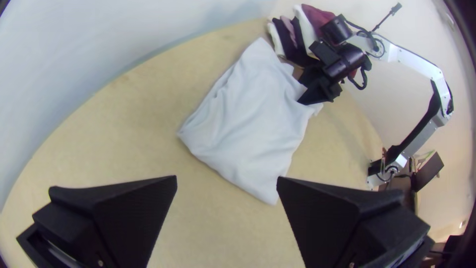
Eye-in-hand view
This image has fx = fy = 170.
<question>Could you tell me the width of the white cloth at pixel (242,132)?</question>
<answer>Approximately 20.4 cm.</answer>
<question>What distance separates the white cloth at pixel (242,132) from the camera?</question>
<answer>Approximately 30.5 cm.</answer>
